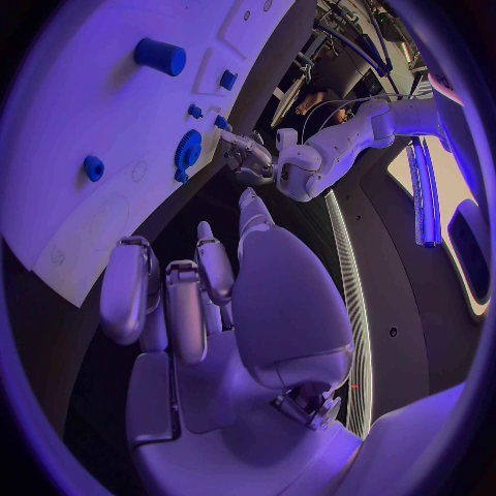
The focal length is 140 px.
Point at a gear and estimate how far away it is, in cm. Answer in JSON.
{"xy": [188, 151], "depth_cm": 19.7}
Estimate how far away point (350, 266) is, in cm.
142.8
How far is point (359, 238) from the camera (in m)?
1.521
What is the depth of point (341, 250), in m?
1.667
